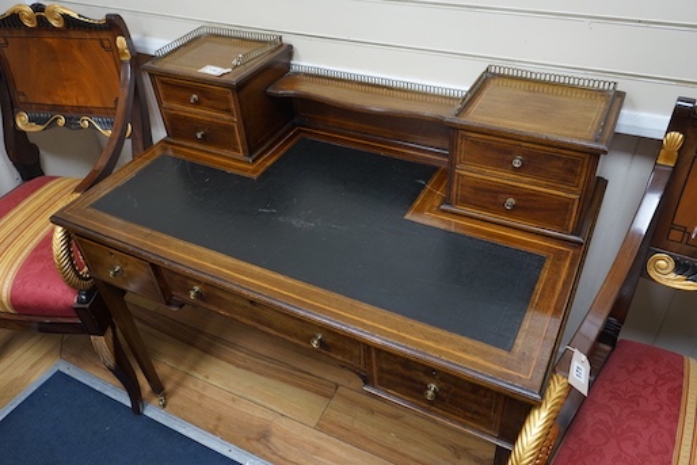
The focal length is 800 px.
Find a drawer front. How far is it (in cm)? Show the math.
Pixel: (266, 319)
Opposite edges: (164, 275), (362, 355)
Size in pixels = sqrt((362 - 164)^2 + (355 - 275)^2) = 214 px
Real size ≈ 42.2 cm
Distance = focal length * real size / size in pixels = 800 * 42.2 / 214 = 157.8 cm
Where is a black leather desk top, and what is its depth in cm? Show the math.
Pixel: (341, 236)
Opposite edges: (137, 175), (532, 289)
Size in pixels = sqrt((532 - 137)^2 + (289 - 175)^2) = 411 px
Real size ≈ 82.2 cm
Distance = focal length * real size / size in pixels = 800 * 82.2 / 411 = 160.0 cm
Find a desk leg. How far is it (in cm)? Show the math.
Pixel: (132, 335)
Opposite edges: (103, 282), (164, 406)
Size in pixels = sqrt((164 - 103)^2 + (406 - 282)^2) = 138 px
Real size ≈ 33.5 cm
Distance = focal length * real size / size in pixels = 800 * 33.5 / 138 = 194.2 cm
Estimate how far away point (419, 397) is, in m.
1.484
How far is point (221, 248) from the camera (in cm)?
157.9
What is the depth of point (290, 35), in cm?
187.9
